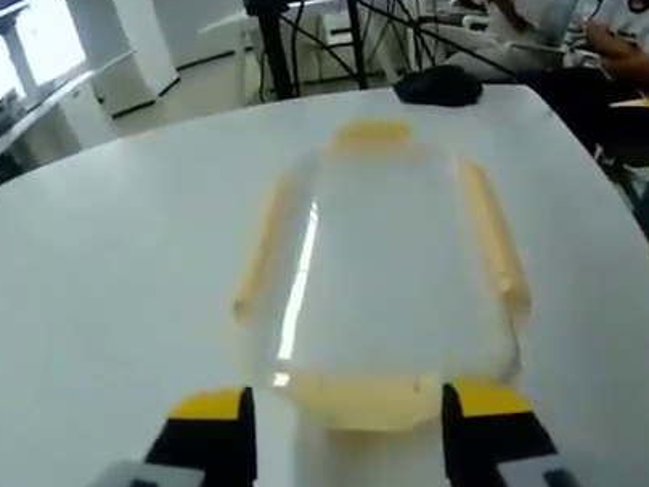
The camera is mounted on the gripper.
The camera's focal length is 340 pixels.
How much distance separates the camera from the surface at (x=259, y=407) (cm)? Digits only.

14.9

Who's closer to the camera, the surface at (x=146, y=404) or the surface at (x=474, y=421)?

surface at (x=474, y=421)

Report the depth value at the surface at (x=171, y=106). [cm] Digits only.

280.1

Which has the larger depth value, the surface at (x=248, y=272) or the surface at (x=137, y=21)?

surface at (x=137, y=21)

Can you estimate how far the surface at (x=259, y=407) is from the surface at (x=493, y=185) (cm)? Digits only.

20.9

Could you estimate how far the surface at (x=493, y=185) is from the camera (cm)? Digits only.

22.1

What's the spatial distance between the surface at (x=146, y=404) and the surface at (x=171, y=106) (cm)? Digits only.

328.1

